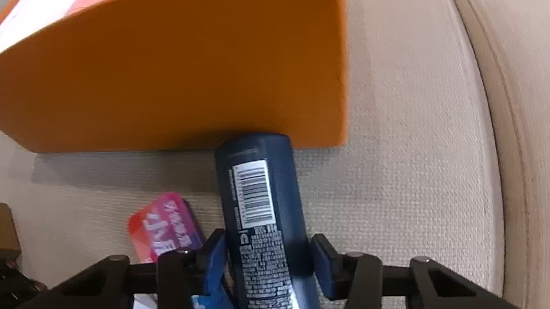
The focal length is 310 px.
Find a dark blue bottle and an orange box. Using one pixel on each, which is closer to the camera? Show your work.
Dark blue bottle: at (256, 170), depth ~ 13.2 cm
Orange box: at (229, 46), depth ~ 11.1 cm
Compare the depths: 11.1 < 13.2
Answer: orange box
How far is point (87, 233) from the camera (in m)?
0.192
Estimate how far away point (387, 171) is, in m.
0.171
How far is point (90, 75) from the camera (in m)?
0.127
